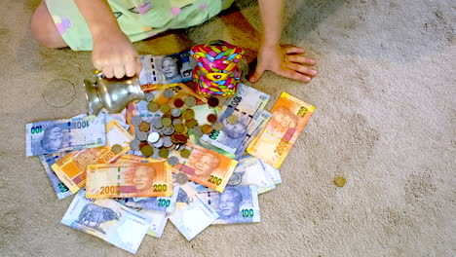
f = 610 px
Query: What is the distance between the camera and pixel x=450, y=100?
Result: ~117.1 cm
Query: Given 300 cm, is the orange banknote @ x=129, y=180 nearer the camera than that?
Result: Yep
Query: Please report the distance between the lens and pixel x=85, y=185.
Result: ~109.4 cm
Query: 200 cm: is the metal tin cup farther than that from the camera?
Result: Nope
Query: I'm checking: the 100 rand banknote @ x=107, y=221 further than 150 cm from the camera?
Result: Nope
